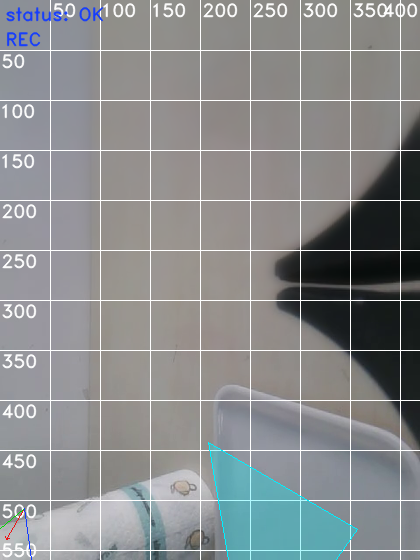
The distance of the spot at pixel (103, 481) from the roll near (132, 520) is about 28.1 centimeters.
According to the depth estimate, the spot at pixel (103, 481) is 63.7 centimeters from the camera.
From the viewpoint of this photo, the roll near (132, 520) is 38.0 centimeters away.
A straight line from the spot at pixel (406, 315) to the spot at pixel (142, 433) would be 52.2 centimeters long.
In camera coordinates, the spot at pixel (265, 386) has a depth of 36.7 centimeters.
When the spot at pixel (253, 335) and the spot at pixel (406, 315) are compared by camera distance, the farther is the spot at pixel (253, 335).
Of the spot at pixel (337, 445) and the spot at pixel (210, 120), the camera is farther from the spot at pixel (210, 120).
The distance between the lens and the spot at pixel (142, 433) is 54.0 centimeters.
